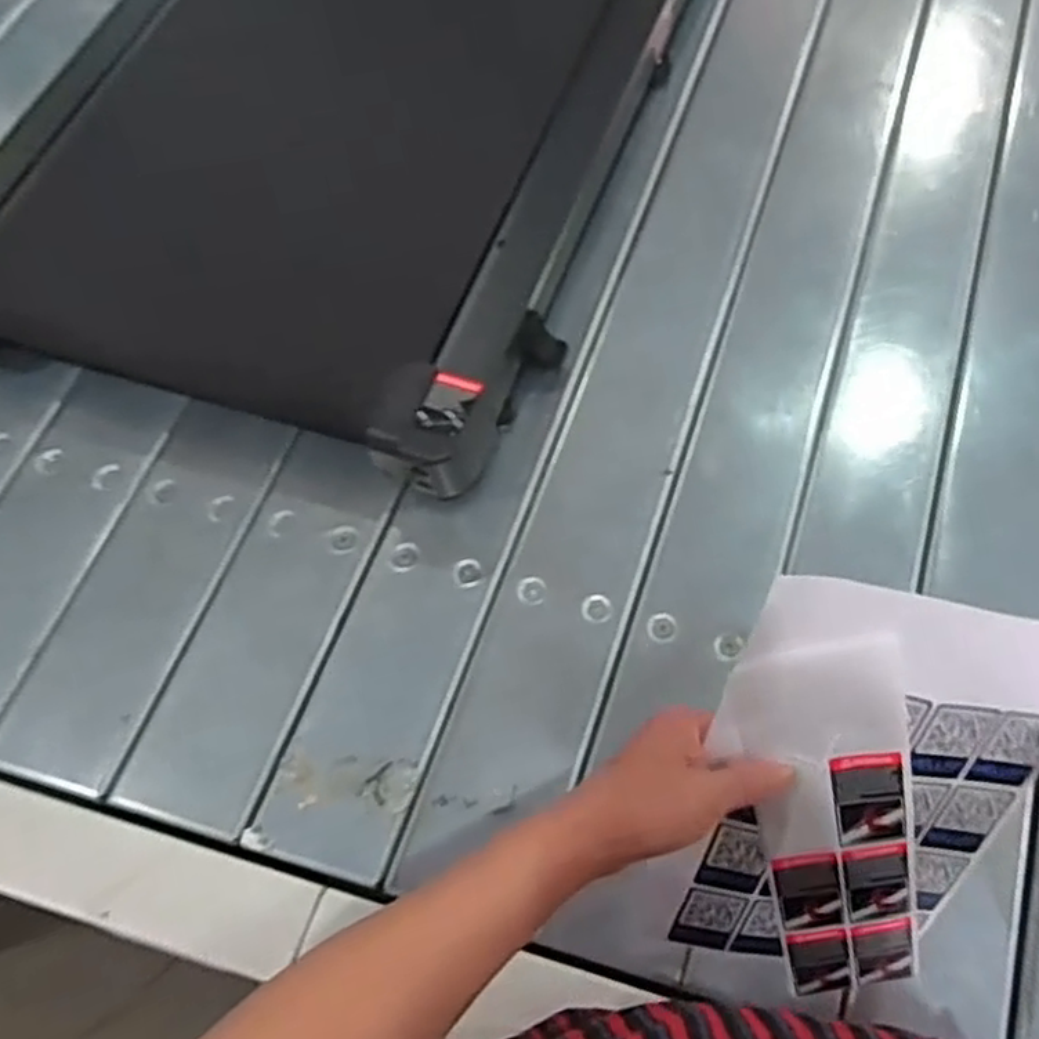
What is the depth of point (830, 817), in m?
0.49
